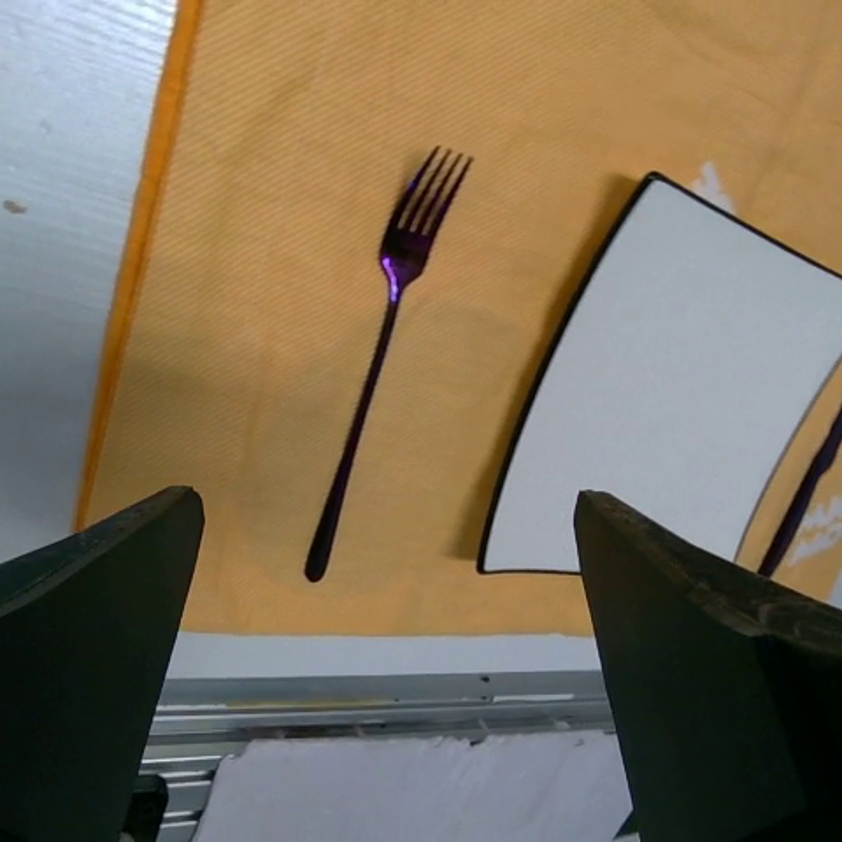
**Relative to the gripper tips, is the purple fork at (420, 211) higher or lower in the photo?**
higher

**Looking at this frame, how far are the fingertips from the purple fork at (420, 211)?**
7.1 inches

